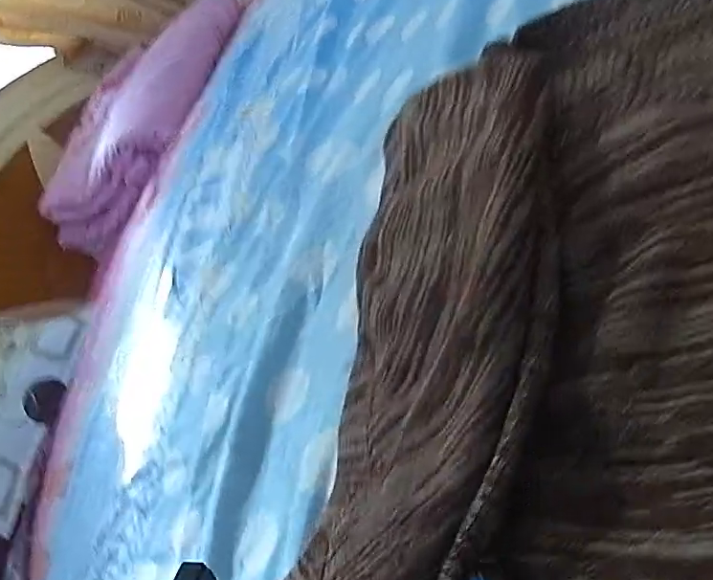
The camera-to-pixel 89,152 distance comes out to 117 centimetres.
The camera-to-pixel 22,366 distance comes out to 86 centimetres.
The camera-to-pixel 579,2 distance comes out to 20 centimetres.
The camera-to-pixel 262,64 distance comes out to 66 centimetres.
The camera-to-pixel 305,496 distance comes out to 21 centimetres.
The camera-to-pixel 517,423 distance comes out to 13 centimetres.
